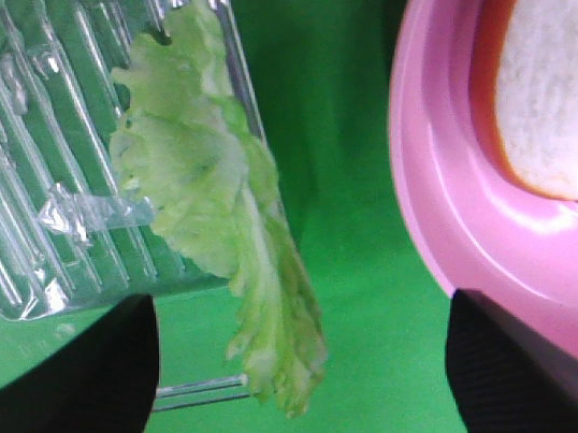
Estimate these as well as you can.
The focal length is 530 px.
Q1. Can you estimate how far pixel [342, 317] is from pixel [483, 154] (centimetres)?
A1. Roughly 9 centimetres

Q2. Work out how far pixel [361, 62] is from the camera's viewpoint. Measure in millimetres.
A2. Roughly 163 millimetres

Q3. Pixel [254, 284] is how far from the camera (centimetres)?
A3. Roughly 17 centimetres

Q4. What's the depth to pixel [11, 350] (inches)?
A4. Roughly 9 inches

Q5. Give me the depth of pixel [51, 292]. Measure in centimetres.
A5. Roughly 21 centimetres

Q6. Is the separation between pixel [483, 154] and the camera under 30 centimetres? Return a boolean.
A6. True

